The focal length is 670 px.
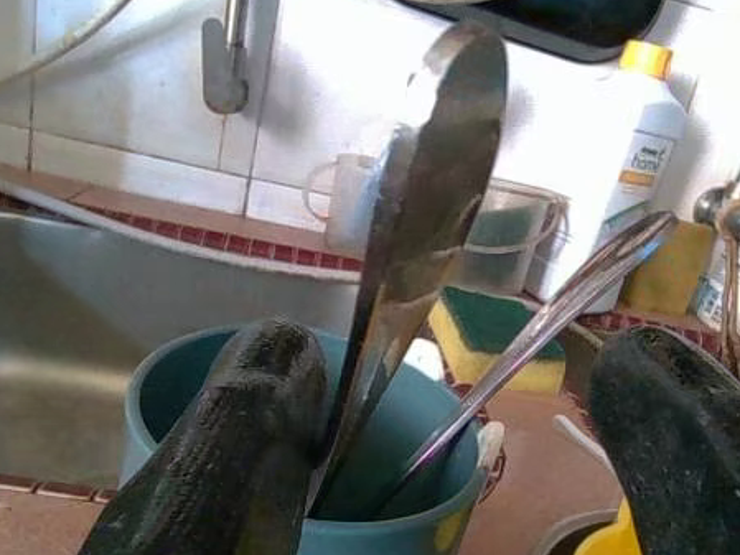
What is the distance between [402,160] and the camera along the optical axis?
0.269ft

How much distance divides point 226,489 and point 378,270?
0.035 meters

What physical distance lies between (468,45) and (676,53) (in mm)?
602

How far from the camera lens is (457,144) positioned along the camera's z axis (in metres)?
0.089

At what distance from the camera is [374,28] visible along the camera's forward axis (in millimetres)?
573

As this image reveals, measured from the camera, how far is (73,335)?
0.551 meters

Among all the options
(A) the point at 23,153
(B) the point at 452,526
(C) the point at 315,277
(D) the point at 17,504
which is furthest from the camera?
(A) the point at 23,153

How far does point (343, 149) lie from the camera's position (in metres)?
0.605

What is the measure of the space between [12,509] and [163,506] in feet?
0.679

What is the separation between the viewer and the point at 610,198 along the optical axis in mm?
527

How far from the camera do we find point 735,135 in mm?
615

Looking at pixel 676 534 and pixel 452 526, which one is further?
pixel 452 526

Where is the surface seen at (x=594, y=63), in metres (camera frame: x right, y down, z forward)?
(0.200, -0.192, 0.586)

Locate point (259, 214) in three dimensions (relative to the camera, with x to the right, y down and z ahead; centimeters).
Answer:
(-10.2, -5.7, 61.9)

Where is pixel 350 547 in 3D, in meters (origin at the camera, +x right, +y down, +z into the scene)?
(-0.004, 0.050, 0.119)

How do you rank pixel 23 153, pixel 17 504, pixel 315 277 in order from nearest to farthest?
pixel 17 504 < pixel 315 277 < pixel 23 153

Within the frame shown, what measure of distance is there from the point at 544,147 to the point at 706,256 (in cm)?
19.4

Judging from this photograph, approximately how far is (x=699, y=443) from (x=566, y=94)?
0.578m

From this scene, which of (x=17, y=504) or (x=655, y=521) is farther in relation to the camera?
(x=17, y=504)

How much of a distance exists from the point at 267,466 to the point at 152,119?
1.874ft

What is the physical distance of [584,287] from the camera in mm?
156

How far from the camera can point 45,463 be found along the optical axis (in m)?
0.486

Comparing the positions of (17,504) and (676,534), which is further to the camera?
(17,504)
